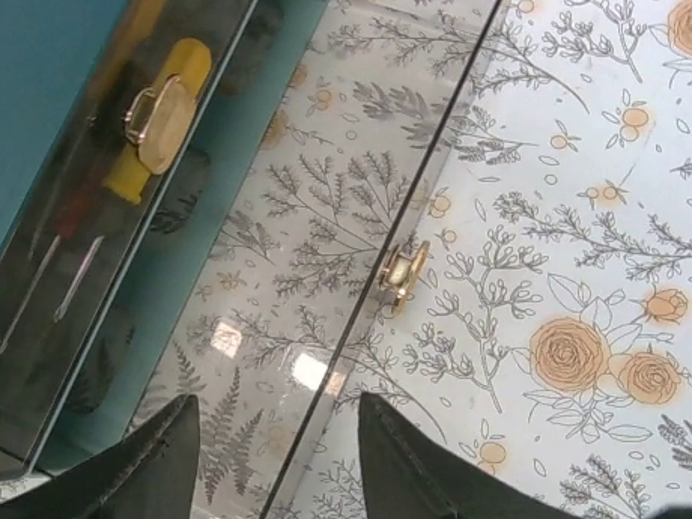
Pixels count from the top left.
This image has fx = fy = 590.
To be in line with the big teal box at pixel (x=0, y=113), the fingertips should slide 10.2 centimeters left.
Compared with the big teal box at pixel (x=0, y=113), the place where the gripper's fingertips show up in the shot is lower.
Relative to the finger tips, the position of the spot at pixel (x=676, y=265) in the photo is higher.
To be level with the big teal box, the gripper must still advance 11.5 centimeters.
